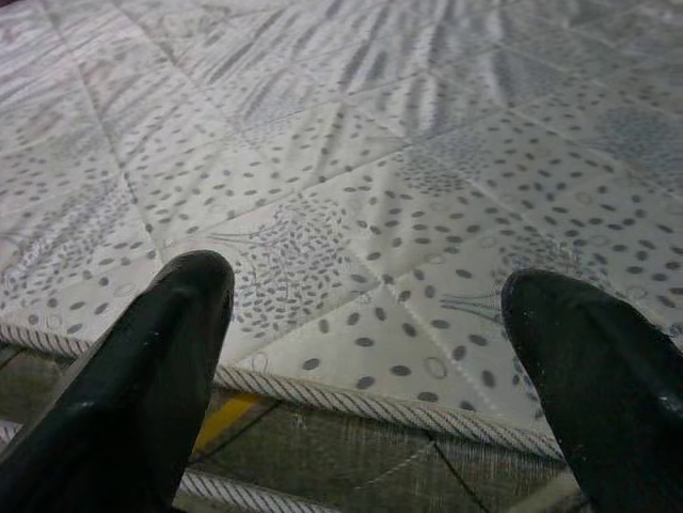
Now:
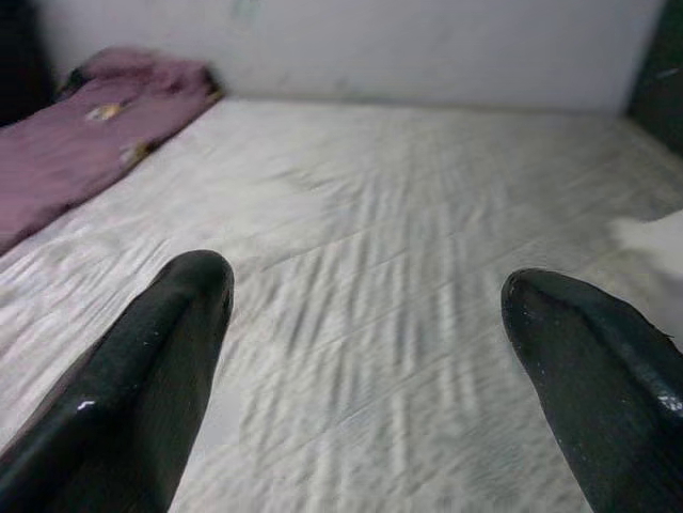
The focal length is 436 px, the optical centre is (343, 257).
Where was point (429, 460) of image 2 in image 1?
[354, 155]
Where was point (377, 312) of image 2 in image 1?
[334, 47]
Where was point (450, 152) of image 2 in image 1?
out of view
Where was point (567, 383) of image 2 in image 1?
on the gripper
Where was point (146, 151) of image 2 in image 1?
out of view
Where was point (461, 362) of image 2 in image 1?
[428, 80]
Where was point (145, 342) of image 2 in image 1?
on the gripper
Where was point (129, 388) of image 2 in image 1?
on the gripper
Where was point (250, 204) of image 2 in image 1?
out of view
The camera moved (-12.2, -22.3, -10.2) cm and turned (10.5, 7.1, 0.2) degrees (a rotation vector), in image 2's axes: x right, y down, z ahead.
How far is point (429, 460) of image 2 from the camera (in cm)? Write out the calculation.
Same point in image 1: (354, 155)
Lens distortion: small
Without the rotation = (354, 155) rotated by (-10.5, -7.1, -0.2) degrees = (300, 237)
Parallax in y = 237 - 460 = -223 px
Pixels from centre = 237 - 257 = -20 px
Depth = (focal length * move down - pixels from centre * move ahead) / parallax = (436 * (-22.3) - (-20) * (-10.2)) / (-223) = (-9722.8 - 204) / (-223) = -9926.8 / (-223) = 44.5 cm
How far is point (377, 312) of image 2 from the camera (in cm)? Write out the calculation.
Same point in image 1: (334, 47)
Lens distortion: small
Without the rotation = (334, 47) rotated by (-10.5, -7.1, -0.2) degrees = (281, 137)
Parallax in y = 137 - 312 = -175 px
Pixels from centre = 137 - 257 = -120 px
Depth = (focal length * move down - pixels from centre * move ahead) / parallax = (436 * (-22.3) - (-120) * (-10.2)) / (-175) = (-9722.8 - 1224) / (-175) = -10946.8 / (-175) = 62.6 cm
